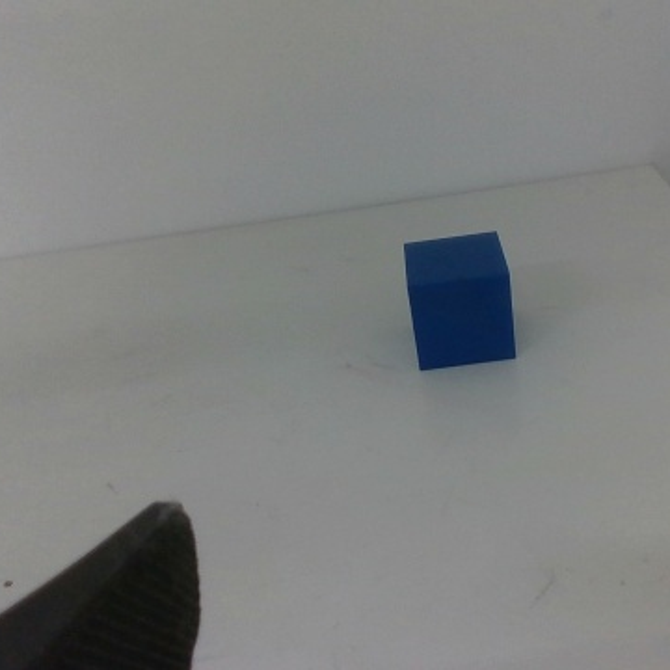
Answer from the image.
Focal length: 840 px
* **remaining stroke from fingertips to the blue cube located at (458, 276):** 12 inches.
* **lateral correction for the blue cube located at (458, 276):** Right.
